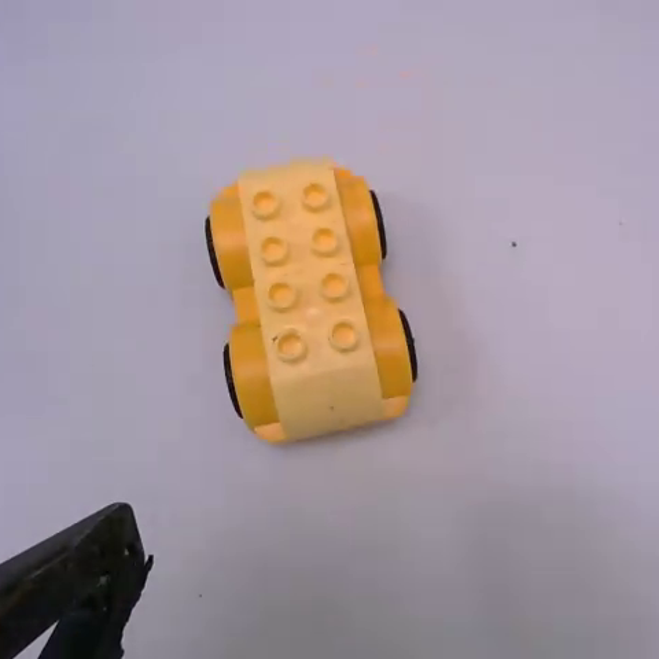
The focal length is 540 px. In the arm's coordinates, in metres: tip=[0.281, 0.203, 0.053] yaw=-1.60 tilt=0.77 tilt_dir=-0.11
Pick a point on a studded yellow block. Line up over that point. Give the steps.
Studded yellow block: pixel (319, 356)
Spot straight below the gripper: (383, 523)
Gap right in the image ≈ -0.020 m
Gap up in the image ≈ 0.047 m
Image right, in the arm's axes = (cos(yaw), sin(yaw)) = (cos(-1.60), sin(-1.60)) = (-0.029, -1.000)
Image up, in the arm's axes = (-sin(yaw), cos(yaw)) = (1.000, -0.029)
Move = gap right * image right + gap up * image up = -0.020 * (-0.029, -1.000) + 0.047 * (1.000, -0.029) = (0.048, 0.019) m
New position = tip + move = (0.281, 0.203) + (0.048, 0.019) = (0.329, 0.222) m
Distance to move = sqrt(0.048^2 + 0.019^2) = 0.052 m
Already lined up (within 0.02 m)? 0.052 >= 0.02, so no
